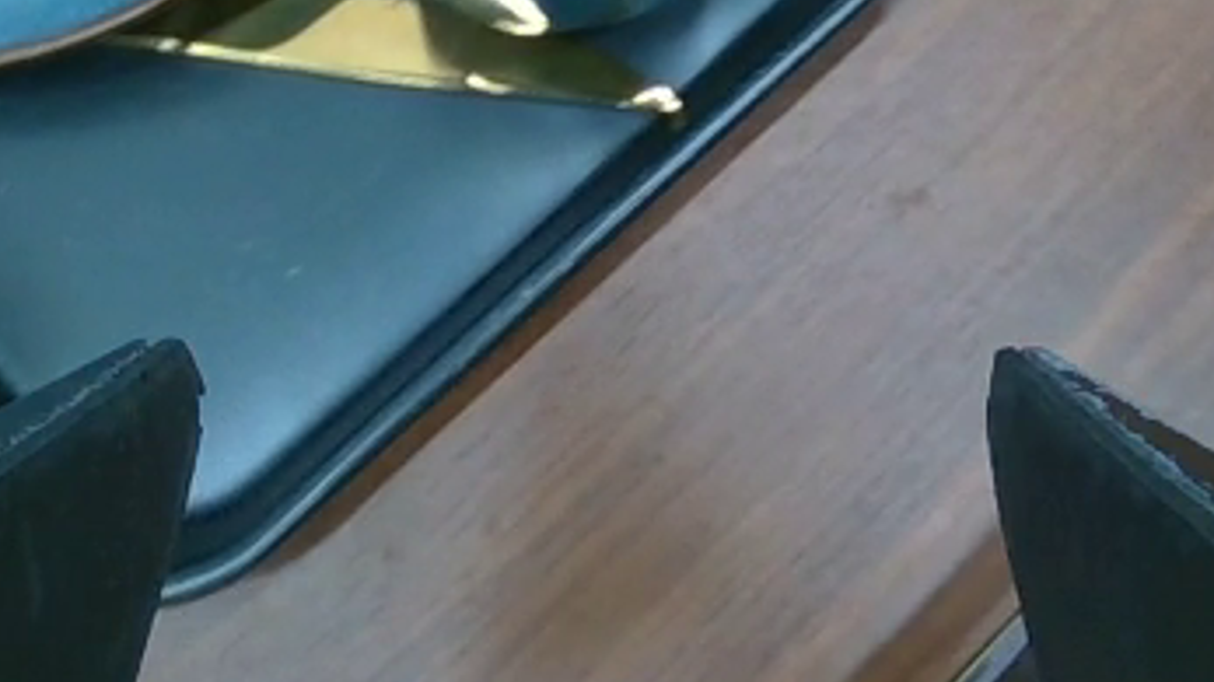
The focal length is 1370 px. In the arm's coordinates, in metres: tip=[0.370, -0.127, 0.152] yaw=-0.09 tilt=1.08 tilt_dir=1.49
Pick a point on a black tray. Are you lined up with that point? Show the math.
Black tray: pixel (344, 243)
Where the gripper would land, going straight down: (636, 426)
Gap right in the image ≈ -0.062 m
Gap up in the image ≈ 0.039 m
Image right, in the arm's axes = (cos(yaw), sin(yaw)) = (cos(-0.09), sin(-0.09)) = (0.996, -0.090)
Image up, in the arm's axes = (-sin(yaw), cos(yaw)) = (0.090, 0.996)
Move = gap right × image right + gap up × image up = -0.062 × (0.996, -0.090) + 0.039 × (0.090, 0.996) = (-0.058, 0.044) m
Target = tip + move = (0.370, -0.127) + (-0.058, 0.044) = (0.312, -0.083) m
Distance to move = √((-0.058)² + 0.044²) = 0.073 m
Lined up (within 0.02 m)? 0.073 ≥ 0.02, so no
